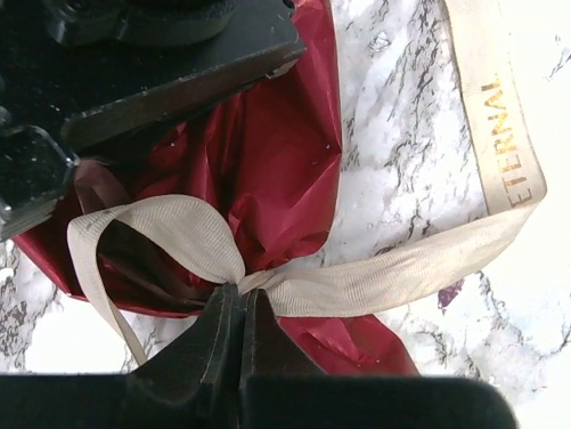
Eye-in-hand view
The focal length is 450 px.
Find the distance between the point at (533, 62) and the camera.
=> roughly 21.1 cm
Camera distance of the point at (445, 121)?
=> roughly 20.7 cm
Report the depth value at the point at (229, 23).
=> roughly 9.3 cm
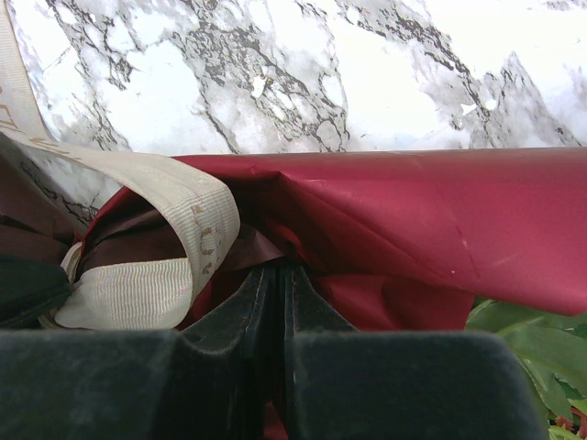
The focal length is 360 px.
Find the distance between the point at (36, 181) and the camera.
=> roughly 15.8 cm
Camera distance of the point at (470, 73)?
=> roughly 14.5 cm
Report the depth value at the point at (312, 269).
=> roughly 13.2 cm
